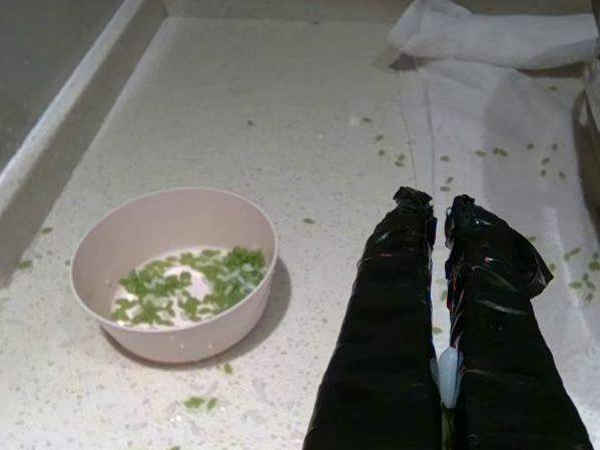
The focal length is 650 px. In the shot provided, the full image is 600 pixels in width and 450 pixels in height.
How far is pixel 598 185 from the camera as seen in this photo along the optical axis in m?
0.483

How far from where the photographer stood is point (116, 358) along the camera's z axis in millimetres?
397

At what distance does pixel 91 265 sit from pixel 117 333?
0.200ft

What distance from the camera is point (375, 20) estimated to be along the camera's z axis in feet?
2.368

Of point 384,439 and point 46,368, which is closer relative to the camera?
point 384,439

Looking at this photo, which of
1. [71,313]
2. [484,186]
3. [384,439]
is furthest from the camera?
[484,186]

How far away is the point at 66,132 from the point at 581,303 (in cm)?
40.0

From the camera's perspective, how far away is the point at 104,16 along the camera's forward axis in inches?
25.14

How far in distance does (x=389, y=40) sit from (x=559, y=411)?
0.583 meters

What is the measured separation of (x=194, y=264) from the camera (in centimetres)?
44.2

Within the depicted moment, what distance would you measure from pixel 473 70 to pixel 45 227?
39.8 centimetres

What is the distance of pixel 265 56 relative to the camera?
68.1 cm

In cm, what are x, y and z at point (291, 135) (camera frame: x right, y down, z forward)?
(-0.4, -7.5, 57.0)

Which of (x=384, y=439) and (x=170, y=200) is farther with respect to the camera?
(x=170, y=200)

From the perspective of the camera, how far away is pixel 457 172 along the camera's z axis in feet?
1.682

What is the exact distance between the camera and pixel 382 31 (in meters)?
0.705

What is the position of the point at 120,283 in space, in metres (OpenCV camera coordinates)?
(-0.113, 0.039, 0.432)

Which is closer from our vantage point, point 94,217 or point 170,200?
point 170,200

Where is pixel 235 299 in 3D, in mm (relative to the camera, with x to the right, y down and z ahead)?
(-38, 48, 414)

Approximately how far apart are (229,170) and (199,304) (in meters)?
0.151

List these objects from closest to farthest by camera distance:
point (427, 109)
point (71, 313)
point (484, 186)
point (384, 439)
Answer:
point (384, 439) < point (71, 313) < point (484, 186) < point (427, 109)

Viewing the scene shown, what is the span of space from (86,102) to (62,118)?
4.4 centimetres

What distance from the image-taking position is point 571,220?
456 mm
